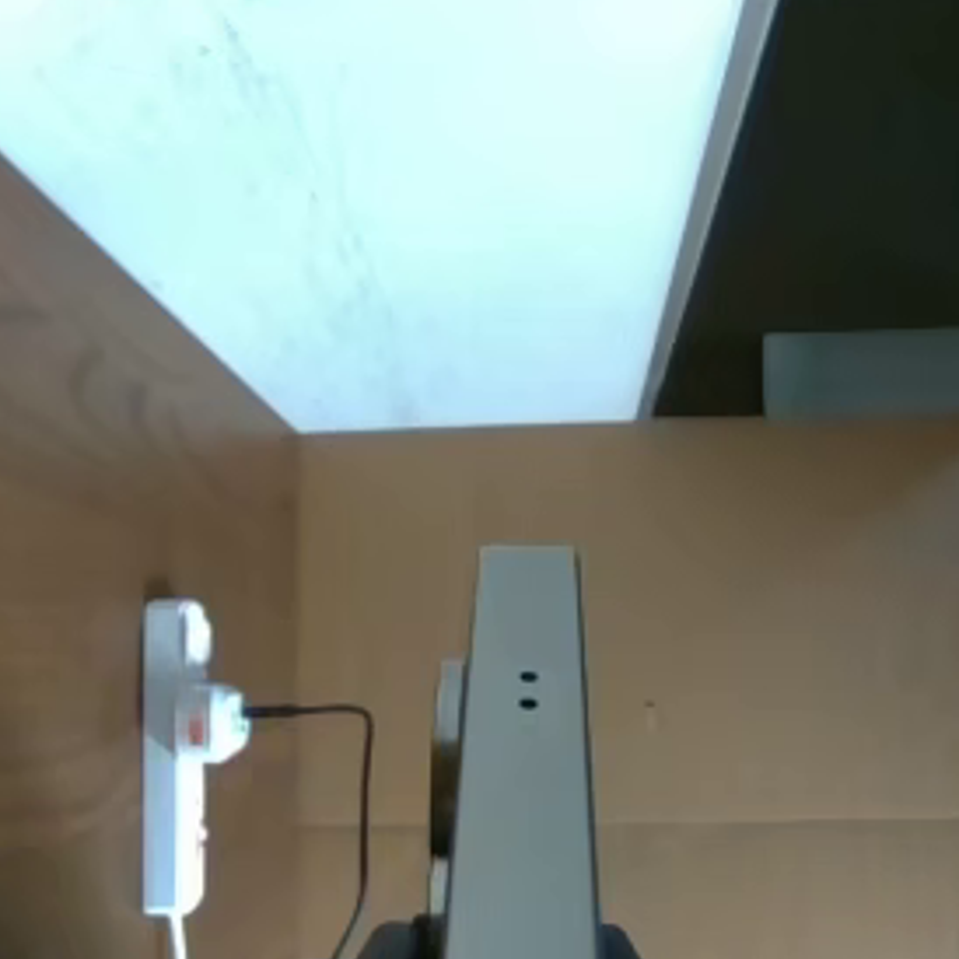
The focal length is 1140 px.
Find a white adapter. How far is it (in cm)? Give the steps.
Location: (197, 708)
Endpoints: (192, 603), (197, 904)
Size in pixels = √((197 - 192)² + (904 - 603)²) = 301 px
Real size ≈ 20.7 cm
Distance from the camera = focal length × real size / size in pixels = 1140 × 20.7 / 301 = 78.4 cm
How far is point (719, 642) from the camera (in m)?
1.153
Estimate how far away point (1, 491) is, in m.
0.567
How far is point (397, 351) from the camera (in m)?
0.921
